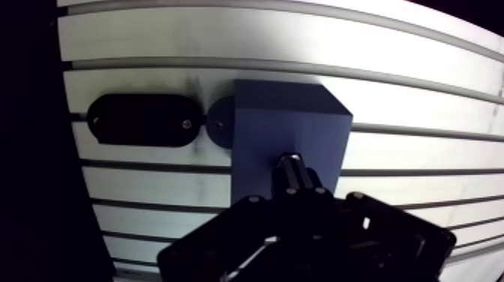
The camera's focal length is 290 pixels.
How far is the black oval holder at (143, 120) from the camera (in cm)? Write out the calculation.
True size ≈ 4.4 cm
Opposite edges: (144, 146), (146, 94)
Size in pixels = √((146 − 144)² + (146 − 94)²) = 52 px
Depth = focal length × true size / size in pixels = 290 × 4.4 / 52 = 24.5 cm
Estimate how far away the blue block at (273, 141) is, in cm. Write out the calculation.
True size ≈ 7.4 cm
Opposite edges: (233, 141), (347, 141)
Size in pixels = 347 − 233 = 114 px
Depth = focal length × true size / size in pixels = 290 × 7.4 / 114 = 18.8 cm
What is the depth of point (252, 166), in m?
0.18
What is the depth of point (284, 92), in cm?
20.1
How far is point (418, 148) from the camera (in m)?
0.26
